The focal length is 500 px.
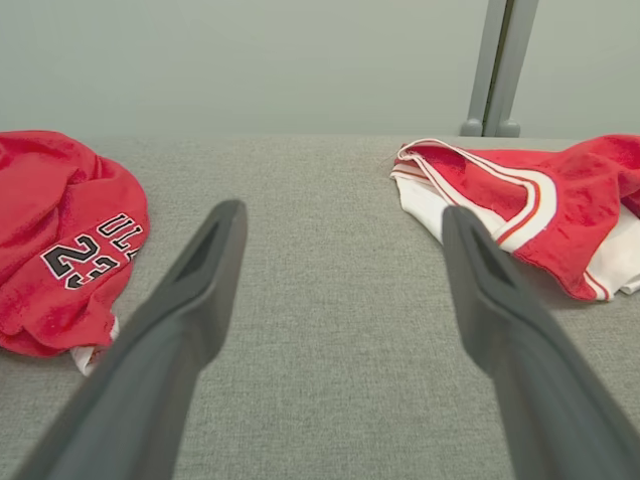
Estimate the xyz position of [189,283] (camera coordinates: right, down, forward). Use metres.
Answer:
(-0.021, 0.007, 0.082)

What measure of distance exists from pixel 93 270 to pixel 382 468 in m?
0.196

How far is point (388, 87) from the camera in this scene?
0.827 meters

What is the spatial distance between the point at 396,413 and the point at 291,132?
0.691 meters

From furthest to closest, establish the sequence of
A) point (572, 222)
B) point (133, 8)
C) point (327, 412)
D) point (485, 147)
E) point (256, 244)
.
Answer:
point (133, 8), point (485, 147), point (256, 244), point (572, 222), point (327, 412)

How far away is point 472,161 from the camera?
1.248 ft

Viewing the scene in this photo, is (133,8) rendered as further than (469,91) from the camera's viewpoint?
No

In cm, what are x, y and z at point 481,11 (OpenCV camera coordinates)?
(26.2, -37.1, 76.0)

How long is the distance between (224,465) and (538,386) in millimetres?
185

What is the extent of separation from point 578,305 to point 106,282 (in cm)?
27.7

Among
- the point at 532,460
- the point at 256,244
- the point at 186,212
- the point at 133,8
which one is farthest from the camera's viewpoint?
the point at 133,8

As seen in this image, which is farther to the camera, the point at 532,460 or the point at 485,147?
the point at 485,147

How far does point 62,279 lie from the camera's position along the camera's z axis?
0.284 metres

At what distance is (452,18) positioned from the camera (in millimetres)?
765

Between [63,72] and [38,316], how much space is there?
0.678 metres

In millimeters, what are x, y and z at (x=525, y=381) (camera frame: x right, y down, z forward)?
(29, 20, 71)

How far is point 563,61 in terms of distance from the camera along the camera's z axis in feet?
2.637

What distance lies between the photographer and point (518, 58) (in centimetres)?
80.1

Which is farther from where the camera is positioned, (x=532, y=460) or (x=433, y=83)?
(x=433, y=83)

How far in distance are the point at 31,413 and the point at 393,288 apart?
197 millimetres

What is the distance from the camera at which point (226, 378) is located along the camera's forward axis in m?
0.251

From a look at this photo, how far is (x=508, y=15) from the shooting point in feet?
2.533

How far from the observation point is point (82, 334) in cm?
24.8
